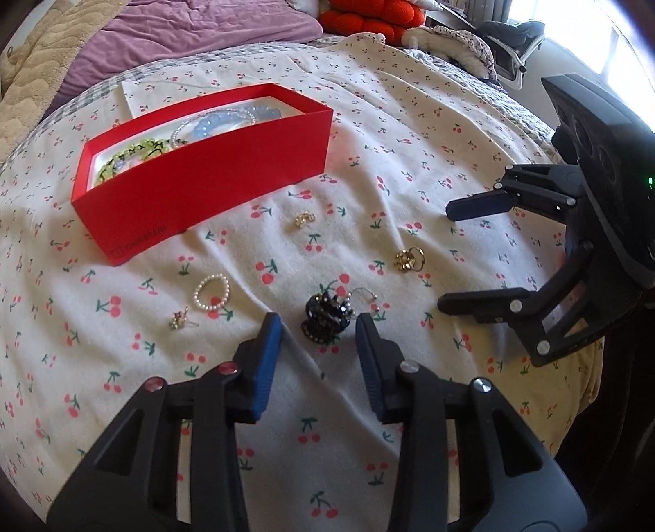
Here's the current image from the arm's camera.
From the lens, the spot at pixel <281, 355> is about 112 mm away.
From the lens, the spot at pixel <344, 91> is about 306 mm away.
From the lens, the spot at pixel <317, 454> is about 86 mm away.
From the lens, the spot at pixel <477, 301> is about 116 mm away.
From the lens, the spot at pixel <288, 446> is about 87 mm away.
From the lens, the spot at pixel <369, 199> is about 176 mm away.
